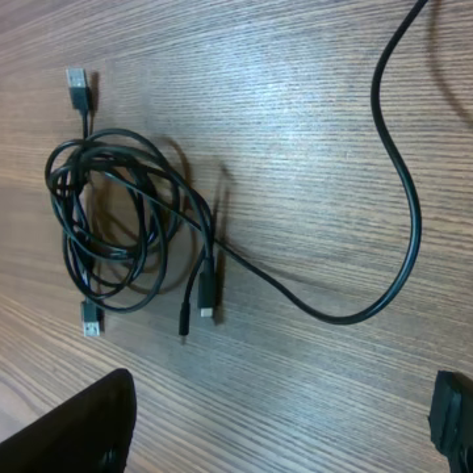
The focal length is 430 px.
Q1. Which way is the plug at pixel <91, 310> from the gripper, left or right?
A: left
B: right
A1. A

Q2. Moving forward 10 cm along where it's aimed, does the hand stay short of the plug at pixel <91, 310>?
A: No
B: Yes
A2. B

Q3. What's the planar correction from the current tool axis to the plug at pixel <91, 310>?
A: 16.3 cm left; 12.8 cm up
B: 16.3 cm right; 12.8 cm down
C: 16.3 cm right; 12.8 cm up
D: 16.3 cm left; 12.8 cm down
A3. D

